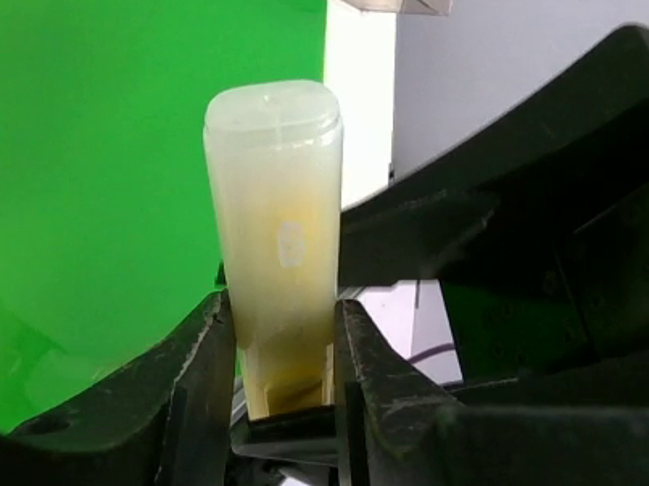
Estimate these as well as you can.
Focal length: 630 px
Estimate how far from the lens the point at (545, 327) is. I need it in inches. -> About 6.6 inches.
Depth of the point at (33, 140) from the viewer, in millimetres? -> About 245 millimetres.
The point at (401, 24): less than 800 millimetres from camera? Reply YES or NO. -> YES.
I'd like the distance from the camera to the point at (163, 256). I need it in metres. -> About 0.325 metres.
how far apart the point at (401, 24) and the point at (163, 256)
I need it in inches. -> About 15.2 inches.
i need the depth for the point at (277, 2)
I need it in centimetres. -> About 37.2 centimetres.
